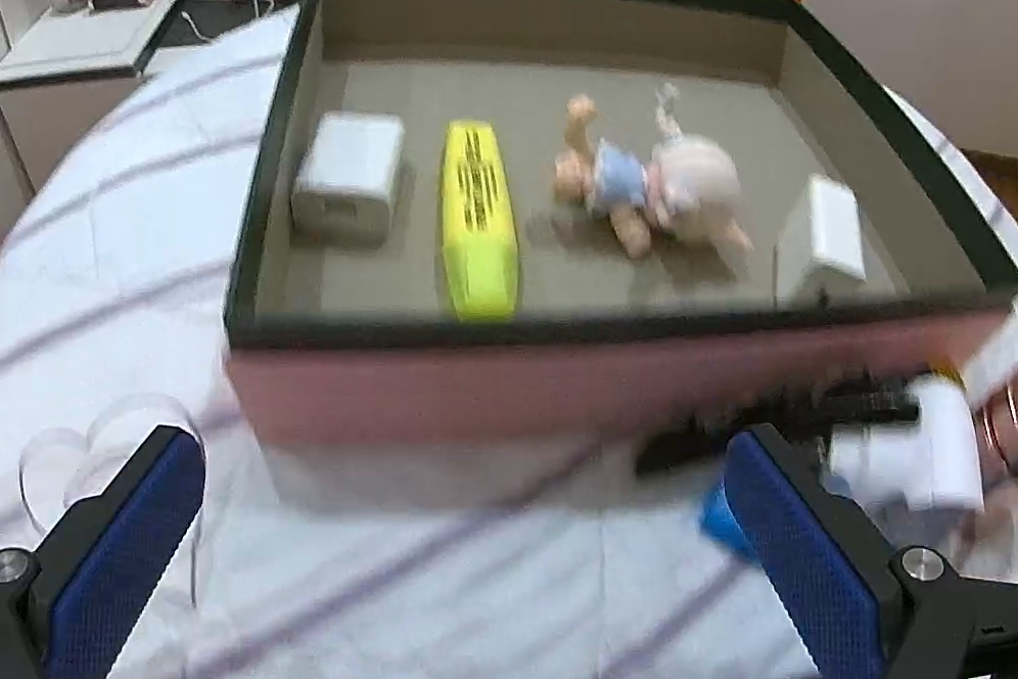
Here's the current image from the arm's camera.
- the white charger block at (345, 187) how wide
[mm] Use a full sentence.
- Measured across, the white charger block at (345, 187) comes to 37 mm.
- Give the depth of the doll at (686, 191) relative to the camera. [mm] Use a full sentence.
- In this image, the depth of the doll at (686, 191) is roughly 220 mm.
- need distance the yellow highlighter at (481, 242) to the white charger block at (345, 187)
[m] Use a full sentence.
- The white charger block at (345, 187) lies at a distance from the yellow highlighter at (481, 242) of about 0.053 m.
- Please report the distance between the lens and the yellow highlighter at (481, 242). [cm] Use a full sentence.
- The yellow highlighter at (481, 242) has a depth from the camera of 21.8 cm.
